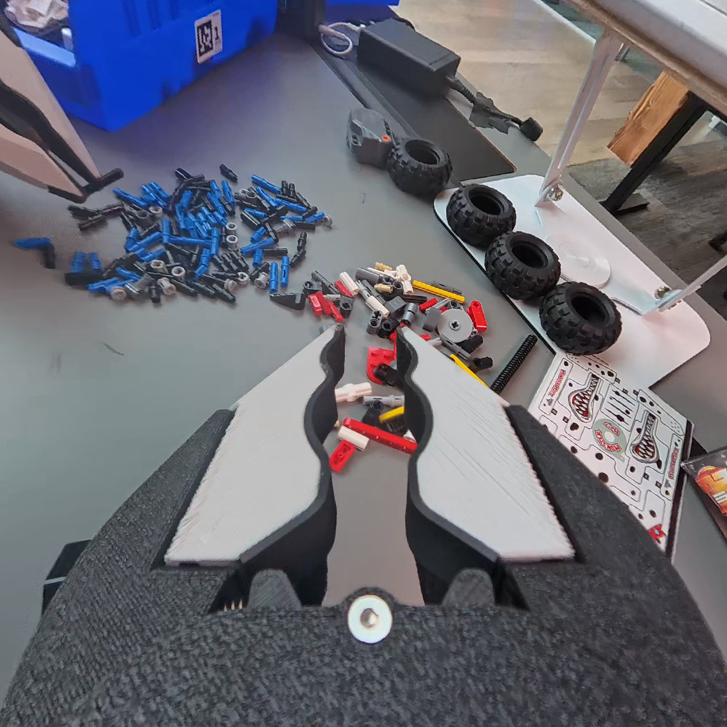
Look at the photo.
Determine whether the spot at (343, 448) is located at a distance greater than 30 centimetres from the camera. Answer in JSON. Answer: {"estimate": false}
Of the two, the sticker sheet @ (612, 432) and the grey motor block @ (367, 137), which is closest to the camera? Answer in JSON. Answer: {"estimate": "sticker sheet"}
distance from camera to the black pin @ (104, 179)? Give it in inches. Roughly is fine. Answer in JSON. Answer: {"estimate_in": 9}
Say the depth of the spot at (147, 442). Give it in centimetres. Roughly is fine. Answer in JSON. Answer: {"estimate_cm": 19}
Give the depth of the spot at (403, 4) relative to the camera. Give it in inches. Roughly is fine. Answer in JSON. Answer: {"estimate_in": 103}
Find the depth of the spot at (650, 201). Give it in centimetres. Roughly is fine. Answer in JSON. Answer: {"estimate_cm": 192}
